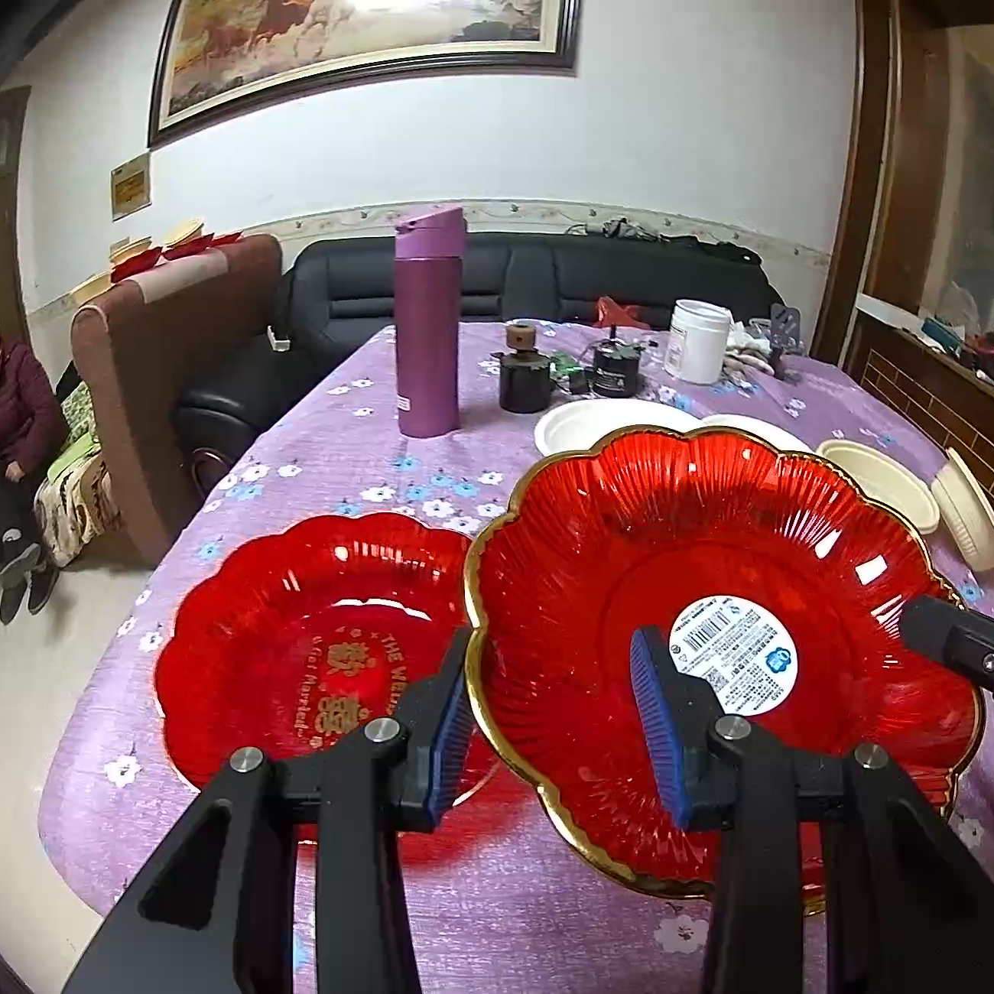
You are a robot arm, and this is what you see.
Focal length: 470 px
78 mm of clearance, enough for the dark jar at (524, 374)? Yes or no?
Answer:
Yes
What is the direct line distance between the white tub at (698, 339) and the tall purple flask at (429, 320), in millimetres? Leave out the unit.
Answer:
374
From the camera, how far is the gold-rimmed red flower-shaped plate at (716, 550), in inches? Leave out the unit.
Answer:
6.6
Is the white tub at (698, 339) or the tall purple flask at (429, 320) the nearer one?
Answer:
tall purple flask
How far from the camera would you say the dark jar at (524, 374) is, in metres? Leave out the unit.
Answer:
0.490
